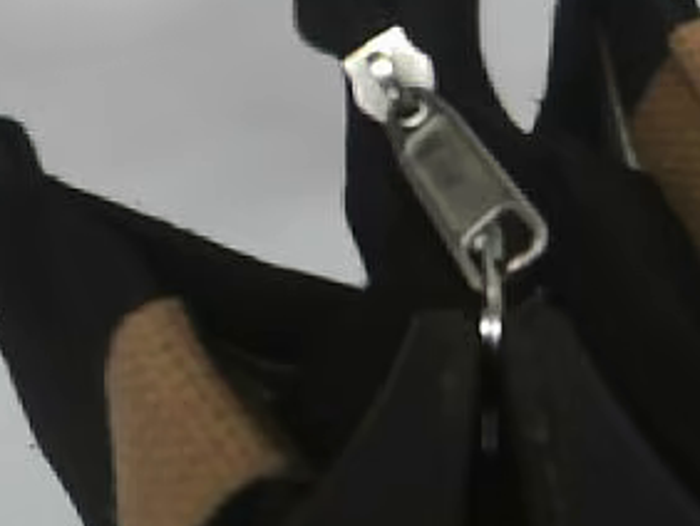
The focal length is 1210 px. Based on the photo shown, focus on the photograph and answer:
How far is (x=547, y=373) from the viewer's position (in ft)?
0.34

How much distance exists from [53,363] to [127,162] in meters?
0.21

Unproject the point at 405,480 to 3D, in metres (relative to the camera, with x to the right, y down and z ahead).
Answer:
(0.004, 0.015, 0.088)

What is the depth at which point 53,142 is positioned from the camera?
38.3 centimetres

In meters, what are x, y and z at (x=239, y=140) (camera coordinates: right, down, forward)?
(-0.033, -0.037, 0.375)

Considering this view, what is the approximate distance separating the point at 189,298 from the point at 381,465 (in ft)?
0.22

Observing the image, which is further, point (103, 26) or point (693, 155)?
point (103, 26)

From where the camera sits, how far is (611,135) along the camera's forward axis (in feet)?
0.57

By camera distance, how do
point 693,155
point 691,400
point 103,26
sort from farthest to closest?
point 103,26
point 693,155
point 691,400

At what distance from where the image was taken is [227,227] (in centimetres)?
36.4

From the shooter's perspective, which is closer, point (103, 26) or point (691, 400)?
point (691, 400)

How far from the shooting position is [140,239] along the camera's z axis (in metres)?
0.16

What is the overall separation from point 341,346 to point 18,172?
4.7 centimetres

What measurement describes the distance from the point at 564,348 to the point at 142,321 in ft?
0.20

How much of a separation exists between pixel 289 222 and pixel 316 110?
38 mm

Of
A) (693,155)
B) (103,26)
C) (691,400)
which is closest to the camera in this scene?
(691,400)

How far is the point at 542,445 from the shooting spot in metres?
0.09

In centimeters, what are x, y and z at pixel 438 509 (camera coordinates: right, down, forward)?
(0.6, 1.7, 8.5)

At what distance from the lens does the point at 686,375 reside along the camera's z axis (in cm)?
14.0

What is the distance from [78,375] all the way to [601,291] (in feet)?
0.23

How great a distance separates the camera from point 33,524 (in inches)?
13.25

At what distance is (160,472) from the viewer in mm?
148
